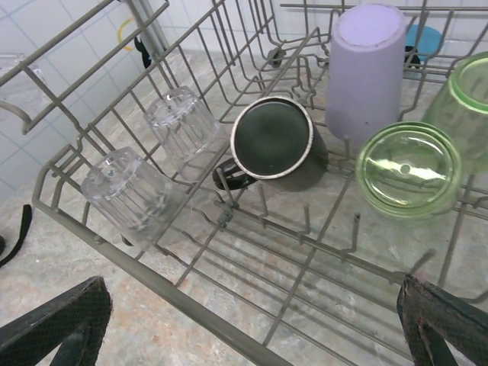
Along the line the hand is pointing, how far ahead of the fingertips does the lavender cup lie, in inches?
8.1
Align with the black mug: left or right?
right
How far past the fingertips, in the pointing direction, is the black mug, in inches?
7.6
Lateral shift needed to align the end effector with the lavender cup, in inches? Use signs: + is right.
3.9
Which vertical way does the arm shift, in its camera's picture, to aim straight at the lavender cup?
up
